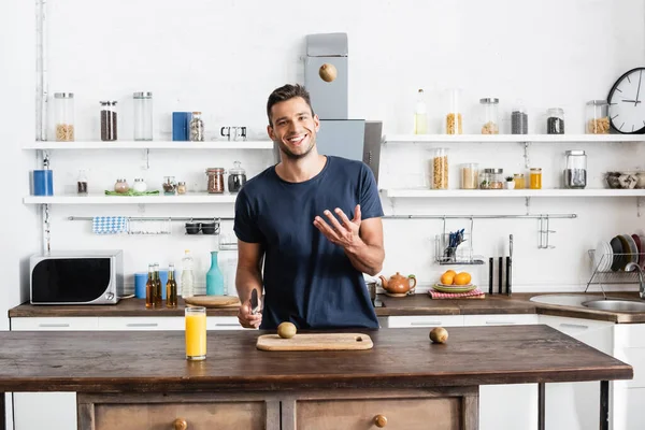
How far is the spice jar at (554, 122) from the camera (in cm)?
490.6
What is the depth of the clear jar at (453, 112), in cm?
485.9
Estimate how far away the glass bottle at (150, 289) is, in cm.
446.9
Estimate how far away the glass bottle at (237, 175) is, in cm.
475.8
